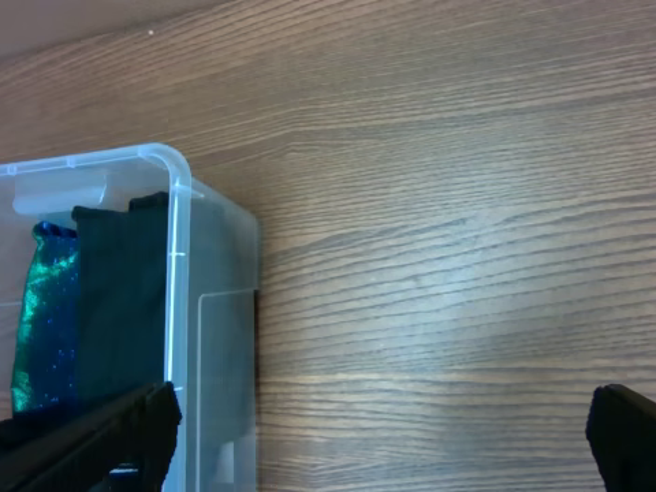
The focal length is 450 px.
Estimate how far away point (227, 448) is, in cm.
33.4
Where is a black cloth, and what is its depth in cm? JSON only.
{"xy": [123, 237], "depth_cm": 34.6}
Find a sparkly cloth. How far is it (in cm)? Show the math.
Pixel: (41, 387)
Edges: (42, 407), (50, 224)
Apparent span = sqrt((50 - 42)^2 + (407 - 224)^2) = 183 px
Physical span: about 16.3 cm
Distance from the camera = focal length * physical span / apparent span = 450 * 16.3 / 183 = 40.1 cm
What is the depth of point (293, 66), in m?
0.428
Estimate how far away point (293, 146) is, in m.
0.417
